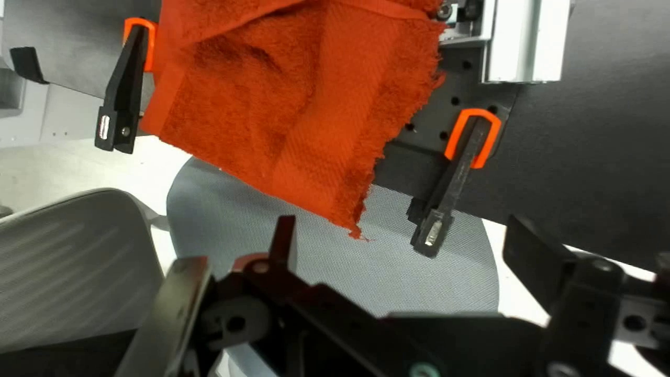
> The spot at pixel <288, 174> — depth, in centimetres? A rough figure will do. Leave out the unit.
29
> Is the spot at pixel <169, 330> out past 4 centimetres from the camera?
Yes.
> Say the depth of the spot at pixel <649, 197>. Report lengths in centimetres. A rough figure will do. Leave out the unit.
25
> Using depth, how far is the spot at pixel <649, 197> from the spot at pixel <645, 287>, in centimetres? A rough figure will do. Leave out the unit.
18
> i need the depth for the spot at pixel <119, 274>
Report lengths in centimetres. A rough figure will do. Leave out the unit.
53
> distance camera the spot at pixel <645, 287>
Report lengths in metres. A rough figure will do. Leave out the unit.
0.11
